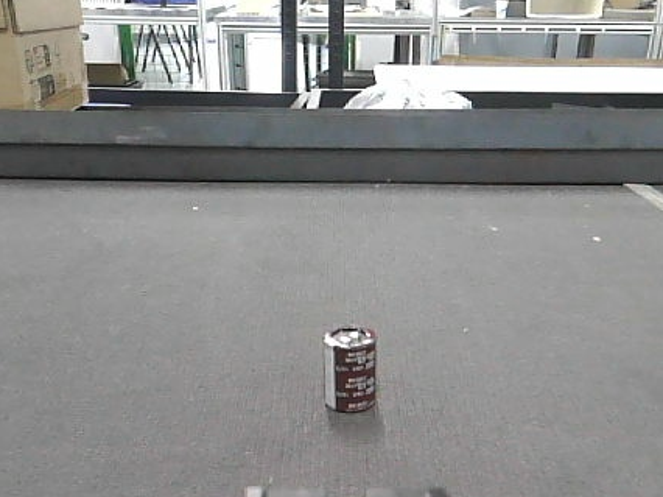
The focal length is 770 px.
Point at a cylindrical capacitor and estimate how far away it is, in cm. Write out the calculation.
Location: (350, 346)
Endpoints: (350, 327), (350, 412)
Apparent size = 412 − 327 = 85 px
Physical size ≈ 4.8 cm
Distance from the camera = focal length × physical size ÷ apparent size = 770 × 4.8 ÷ 85 = 43.5 cm
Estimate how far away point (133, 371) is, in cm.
48.4
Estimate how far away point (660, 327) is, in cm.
54.2
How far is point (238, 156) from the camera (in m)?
0.897
